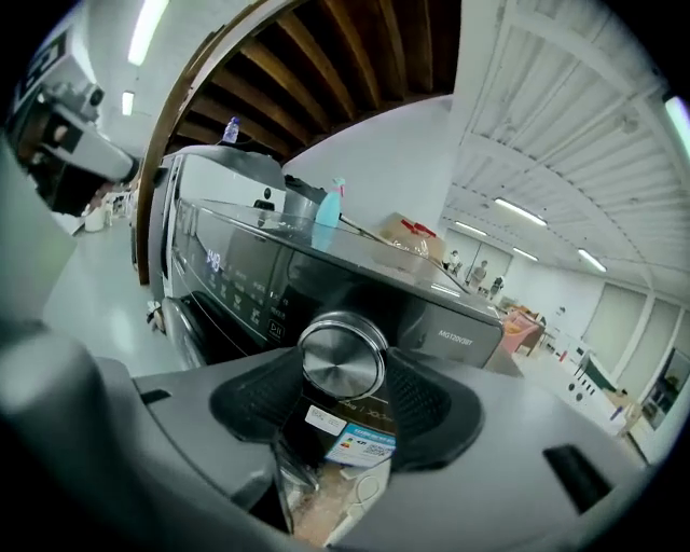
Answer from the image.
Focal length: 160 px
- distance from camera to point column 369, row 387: 3.5 in
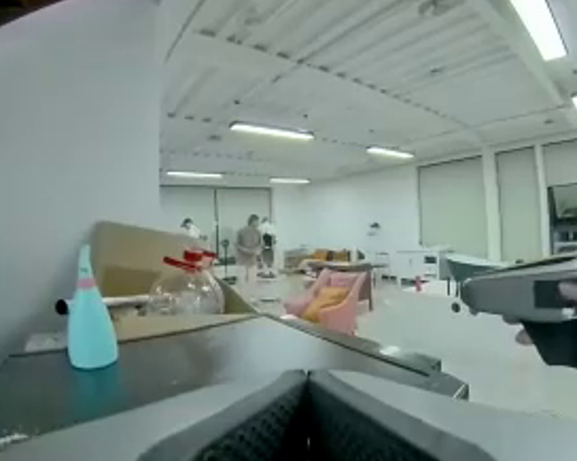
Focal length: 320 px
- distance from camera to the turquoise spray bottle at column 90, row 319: 18.9 in
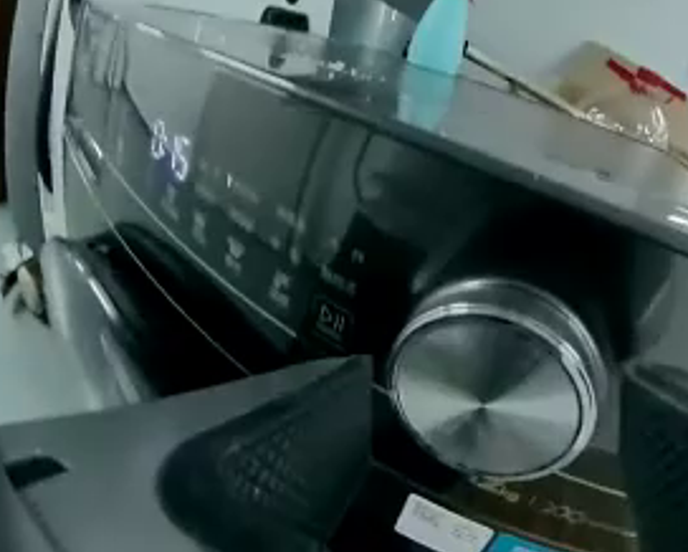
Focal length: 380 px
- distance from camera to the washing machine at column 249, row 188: 6.3 in
